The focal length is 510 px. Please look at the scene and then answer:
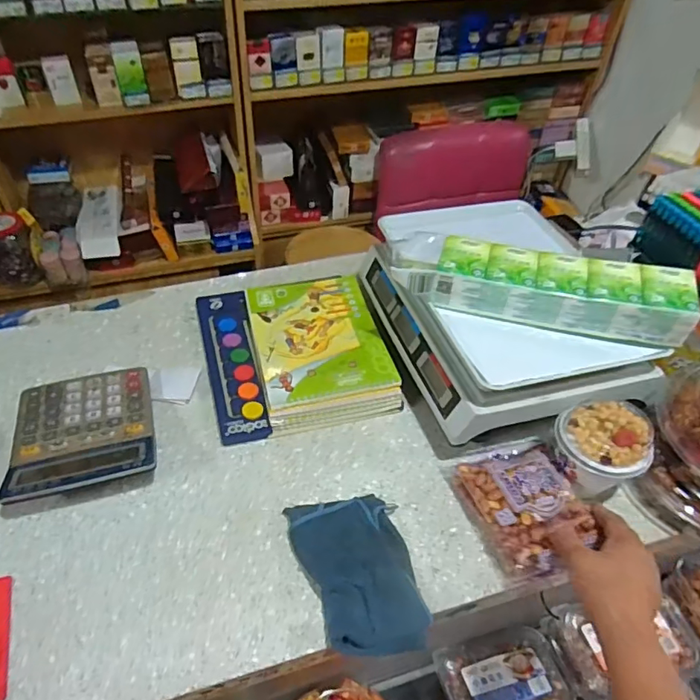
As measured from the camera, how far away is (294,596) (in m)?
0.471

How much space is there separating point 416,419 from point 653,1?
4.931 feet

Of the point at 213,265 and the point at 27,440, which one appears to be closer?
the point at 27,440

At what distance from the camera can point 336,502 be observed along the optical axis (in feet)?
1.769

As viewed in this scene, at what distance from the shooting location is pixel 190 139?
1448mm

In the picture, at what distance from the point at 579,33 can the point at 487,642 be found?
1627 mm

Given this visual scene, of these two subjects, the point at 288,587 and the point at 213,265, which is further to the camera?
the point at 213,265

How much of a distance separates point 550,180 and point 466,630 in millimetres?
1551

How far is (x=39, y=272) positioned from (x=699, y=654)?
1.575 m

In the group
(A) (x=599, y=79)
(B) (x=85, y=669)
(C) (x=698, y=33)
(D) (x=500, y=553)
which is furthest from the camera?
(A) (x=599, y=79)

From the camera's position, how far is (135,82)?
4.161 ft

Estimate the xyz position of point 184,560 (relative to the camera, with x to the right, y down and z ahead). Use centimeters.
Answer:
(-17.1, 21.9, 49.2)

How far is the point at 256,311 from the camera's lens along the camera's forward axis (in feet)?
2.465

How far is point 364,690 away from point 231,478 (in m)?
0.322

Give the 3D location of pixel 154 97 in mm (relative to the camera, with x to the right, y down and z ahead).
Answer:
(-473, -583, 1307)

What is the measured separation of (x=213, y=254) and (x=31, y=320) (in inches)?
30.77

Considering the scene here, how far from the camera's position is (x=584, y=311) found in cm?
57.7

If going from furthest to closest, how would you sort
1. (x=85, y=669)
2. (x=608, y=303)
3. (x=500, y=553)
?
(x=608, y=303)
(x=500, y=553)
(x=85, y=669)

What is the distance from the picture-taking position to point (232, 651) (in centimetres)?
43.0

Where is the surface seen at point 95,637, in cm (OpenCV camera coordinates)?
(-24.0, 27.1, 43.2)

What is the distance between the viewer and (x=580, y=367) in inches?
22.21

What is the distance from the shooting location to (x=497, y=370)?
1.820 ft

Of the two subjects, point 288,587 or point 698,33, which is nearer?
point 288,587
